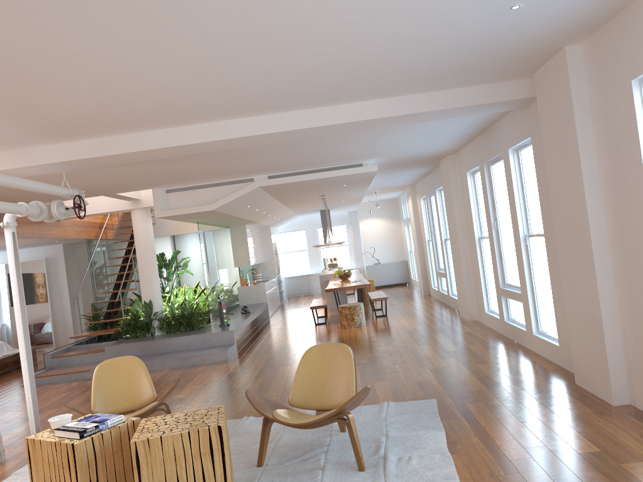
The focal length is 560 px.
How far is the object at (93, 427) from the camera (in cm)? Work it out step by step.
Edges: (59, 436), (116, 414)
Real span ≈ 40.6 cm
Span in pixels = √((116 - 59)² + (436 - 414)²) = 61 px
Depth = focal length · real span / span in pixels = 560 · 40.6 / 61 = 372.7 cm
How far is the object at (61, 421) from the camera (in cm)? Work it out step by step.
Edges: (49, 424), (72, 415)
Real span ≈ 16.5 cm
Span in pixels = √((72 - 49)² + (424 - 415)²) = 25 px
Depth = focal length · real span / span in pixels = 560 · 16.5 / 25 = 369.6 cm
